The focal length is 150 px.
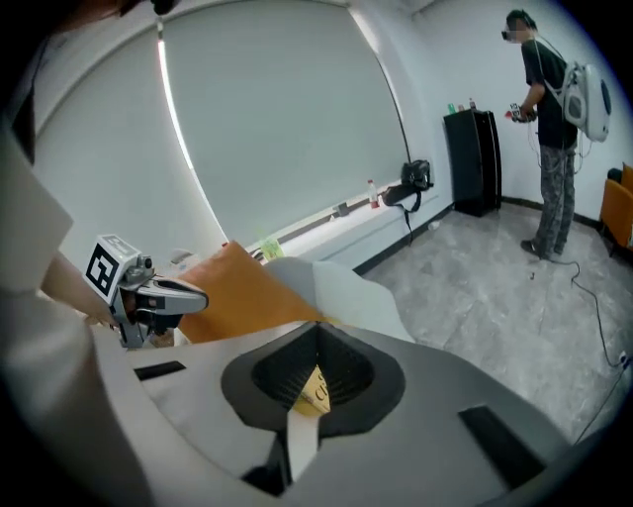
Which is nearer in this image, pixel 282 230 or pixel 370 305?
pixel 370 305

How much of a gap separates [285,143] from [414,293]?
119.3 centimetres

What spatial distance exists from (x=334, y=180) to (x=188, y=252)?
1112mm

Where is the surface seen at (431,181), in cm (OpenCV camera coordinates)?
(104.8, -61.8, 111.2)

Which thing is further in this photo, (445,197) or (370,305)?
(445,197)

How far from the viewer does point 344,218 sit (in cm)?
110.5

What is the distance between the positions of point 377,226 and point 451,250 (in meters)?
0.636

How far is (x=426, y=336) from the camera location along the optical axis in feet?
1.779

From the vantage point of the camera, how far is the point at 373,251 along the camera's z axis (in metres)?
1.046

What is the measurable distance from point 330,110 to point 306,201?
0.693 metres

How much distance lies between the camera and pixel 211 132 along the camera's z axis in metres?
0.610

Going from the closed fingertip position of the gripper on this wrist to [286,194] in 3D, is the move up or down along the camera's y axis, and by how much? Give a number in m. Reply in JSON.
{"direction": "up", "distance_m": 0.395}

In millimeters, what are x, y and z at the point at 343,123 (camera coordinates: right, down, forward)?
(189, -911, 890)

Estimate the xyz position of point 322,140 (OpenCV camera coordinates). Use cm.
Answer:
(3.6, -73.4, 88.0)

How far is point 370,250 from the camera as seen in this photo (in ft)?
3.381

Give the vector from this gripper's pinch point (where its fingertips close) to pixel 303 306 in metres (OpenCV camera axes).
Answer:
(-0.048, 0.167, 0.442)

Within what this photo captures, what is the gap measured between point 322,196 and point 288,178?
26.5 centimetres

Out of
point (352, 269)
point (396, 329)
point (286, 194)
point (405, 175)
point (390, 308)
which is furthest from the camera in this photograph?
point (405, 175)

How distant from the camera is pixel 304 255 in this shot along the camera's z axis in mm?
838

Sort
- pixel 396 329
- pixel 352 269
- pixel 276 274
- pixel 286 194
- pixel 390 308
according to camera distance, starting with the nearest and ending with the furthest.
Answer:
pixel 396 329
pixel 390 308
pixel 276 274
pixel 286 194
pixel 352 269

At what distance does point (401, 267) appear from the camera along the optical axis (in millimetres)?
987

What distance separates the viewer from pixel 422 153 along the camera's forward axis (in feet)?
3.597

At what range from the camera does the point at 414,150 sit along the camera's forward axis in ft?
3.725

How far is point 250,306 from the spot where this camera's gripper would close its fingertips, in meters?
0.379

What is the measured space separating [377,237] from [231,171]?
3.352ft

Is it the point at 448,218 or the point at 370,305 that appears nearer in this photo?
the point at 370,305

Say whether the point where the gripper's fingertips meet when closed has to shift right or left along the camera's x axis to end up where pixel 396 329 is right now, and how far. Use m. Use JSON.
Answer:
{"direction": "right", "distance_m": 0.286}
